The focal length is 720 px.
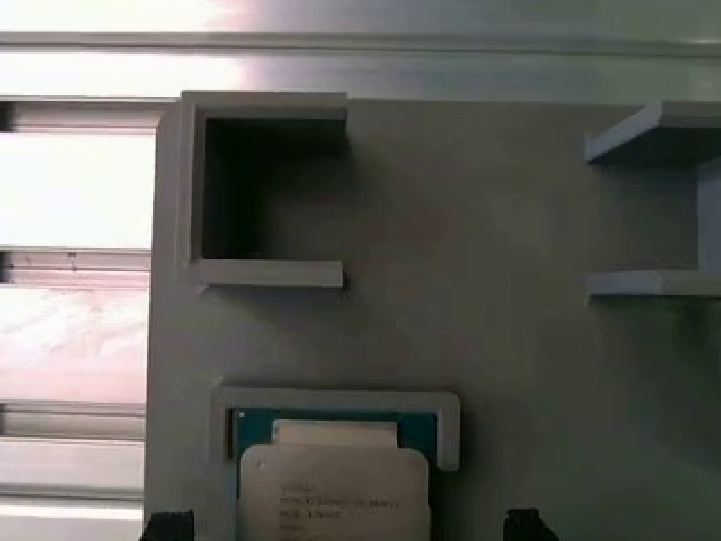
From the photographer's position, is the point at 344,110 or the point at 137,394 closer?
the point at 344,110

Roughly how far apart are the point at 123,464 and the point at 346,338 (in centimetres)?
6.7

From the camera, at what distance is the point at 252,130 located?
5.97 inches

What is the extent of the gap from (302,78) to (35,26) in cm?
7.3

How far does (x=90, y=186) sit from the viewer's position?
0.182 meters

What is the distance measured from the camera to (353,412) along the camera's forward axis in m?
0.165

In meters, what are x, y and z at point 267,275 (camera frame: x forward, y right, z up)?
(0.140, -0.018, -0.001)

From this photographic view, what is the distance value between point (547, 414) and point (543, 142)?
0.067 meters

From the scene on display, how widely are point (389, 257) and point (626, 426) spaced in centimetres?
7.1

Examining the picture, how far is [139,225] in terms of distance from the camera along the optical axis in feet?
0.598

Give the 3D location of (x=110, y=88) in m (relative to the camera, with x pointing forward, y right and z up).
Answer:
(0.183, -0.066, 0.048)

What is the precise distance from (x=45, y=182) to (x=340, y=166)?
7.8cm

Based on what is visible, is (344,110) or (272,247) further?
(272,247)

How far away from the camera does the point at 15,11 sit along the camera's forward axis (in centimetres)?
18.2

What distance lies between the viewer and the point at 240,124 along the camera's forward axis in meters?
0.148

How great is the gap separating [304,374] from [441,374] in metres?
0.034

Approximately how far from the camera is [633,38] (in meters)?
0.190

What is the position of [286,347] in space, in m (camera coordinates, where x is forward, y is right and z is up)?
(0.177, -0.018, -0.019)

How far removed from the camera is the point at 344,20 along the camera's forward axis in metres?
0.186

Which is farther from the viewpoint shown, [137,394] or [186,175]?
[137,394]

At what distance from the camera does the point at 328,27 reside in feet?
0.610
